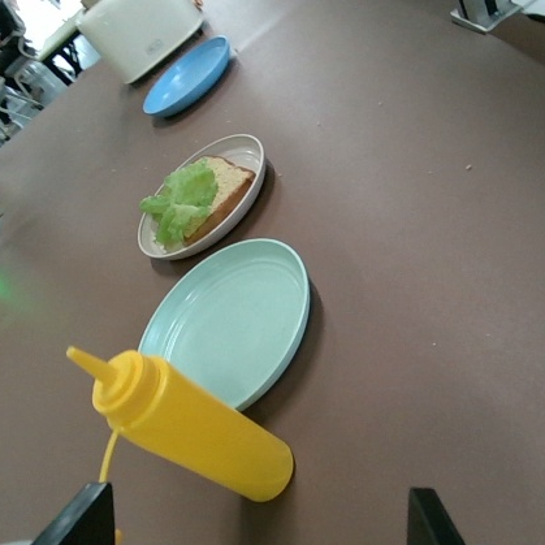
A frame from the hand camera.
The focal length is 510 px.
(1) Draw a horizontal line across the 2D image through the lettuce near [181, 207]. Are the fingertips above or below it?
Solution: The fingertips appear below the lettuce near [181, 207] in the 2D image.
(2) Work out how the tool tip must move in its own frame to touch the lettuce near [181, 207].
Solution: In the end effector's own frame, reaching the lettuce near [181, 207] takes a move of 113 mm left, 131 mm up and 404 mm forward.
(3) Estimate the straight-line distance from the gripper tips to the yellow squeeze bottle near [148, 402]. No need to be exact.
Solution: About 125 mm from the yellow squeeze bottle near [148, 402].
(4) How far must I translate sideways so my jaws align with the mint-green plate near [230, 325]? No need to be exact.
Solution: 51 mm left to line up with the mint-green plate near [230, 325].
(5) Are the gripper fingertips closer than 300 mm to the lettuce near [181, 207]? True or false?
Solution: False
